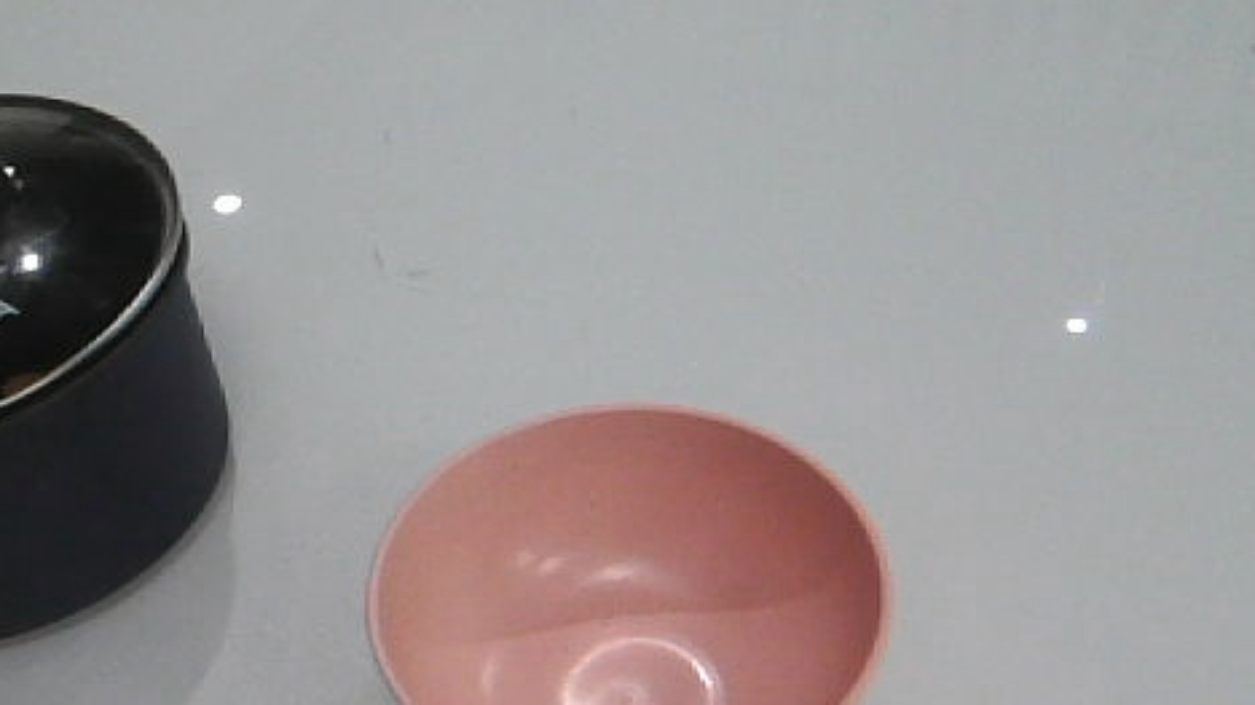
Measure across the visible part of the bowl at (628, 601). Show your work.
Physical size ≈ 13.8 cm
Edges: (368, 603), (888, 603)
Size in pixels = 888 − 368 = 520 px
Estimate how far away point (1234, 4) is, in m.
0.653
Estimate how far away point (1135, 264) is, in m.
0.521
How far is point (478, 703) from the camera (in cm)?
37.4
